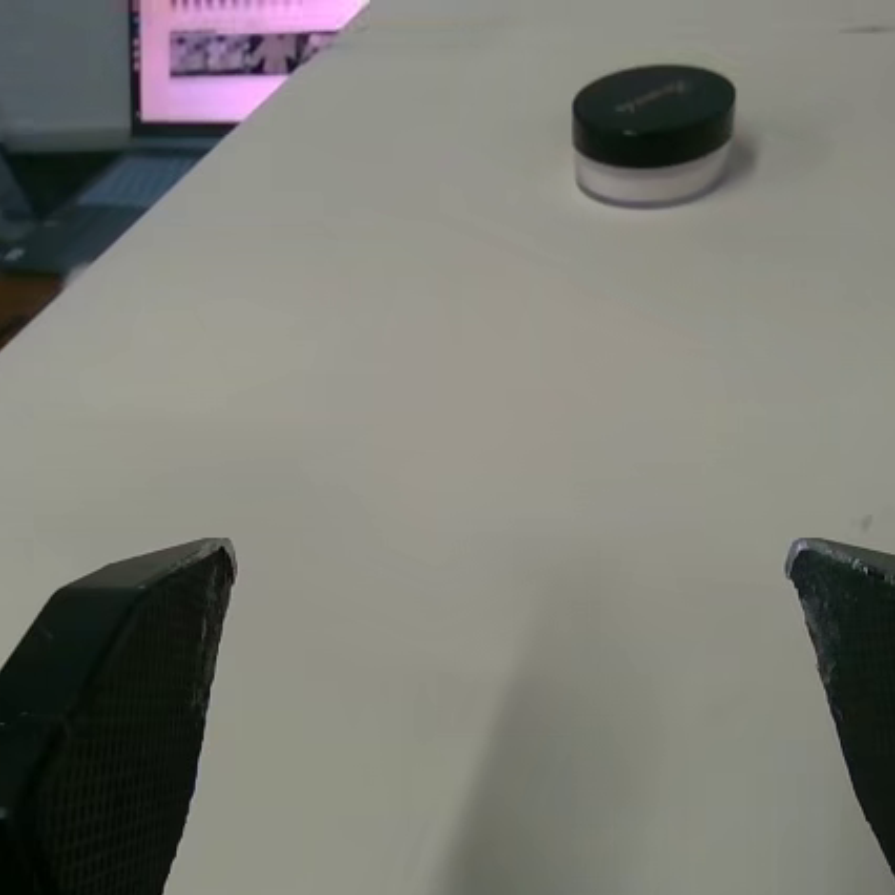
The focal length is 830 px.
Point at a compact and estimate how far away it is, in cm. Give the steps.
Pixel: (654, 127)
Opposite edges: (574, 135), (732, 135)
Size in pixels = 732 - 574 = 158 px
Physical size ≈ 5.1 cm
Depth = focal length × physical size / size in pixels = 830 × 5.1 / 158 = 26.8 cm
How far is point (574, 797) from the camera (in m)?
0.145
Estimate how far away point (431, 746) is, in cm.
15.6
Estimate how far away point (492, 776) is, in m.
0.151
